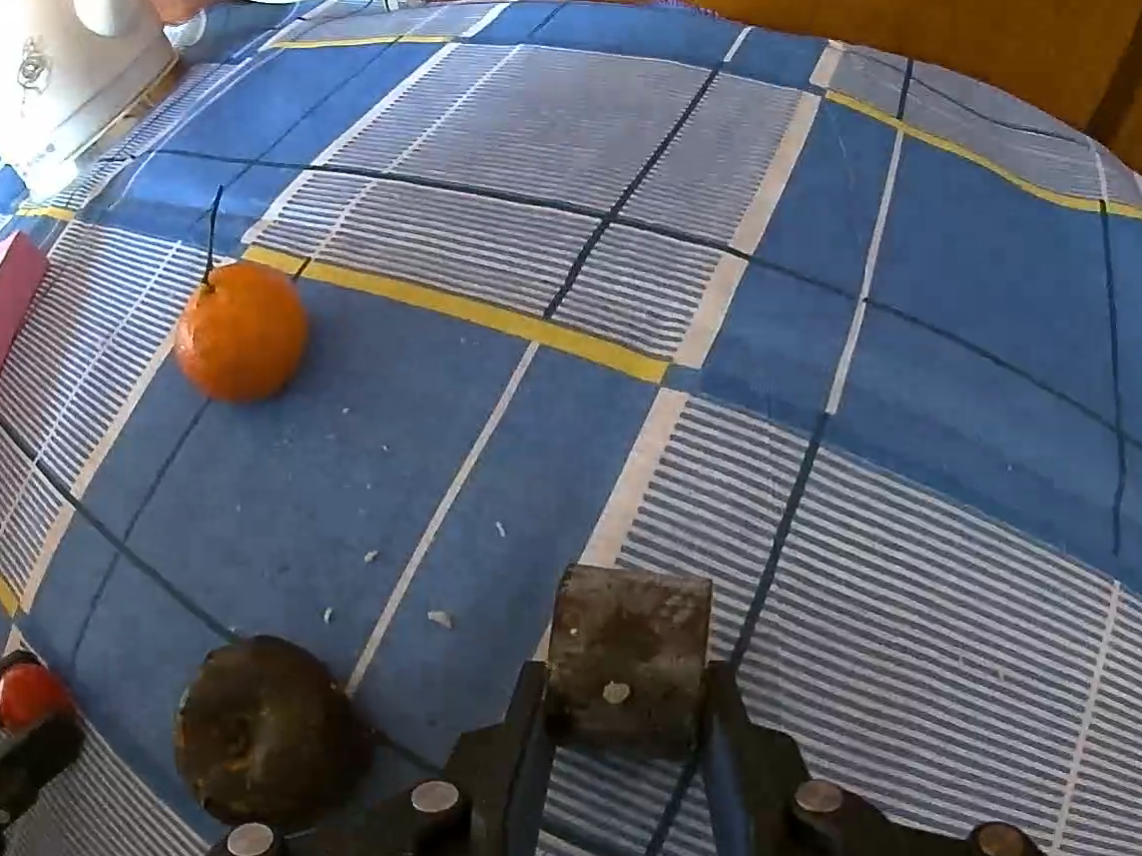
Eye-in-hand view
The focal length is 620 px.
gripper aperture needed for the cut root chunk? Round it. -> 1 inch.
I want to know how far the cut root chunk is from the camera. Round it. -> 4 inches.
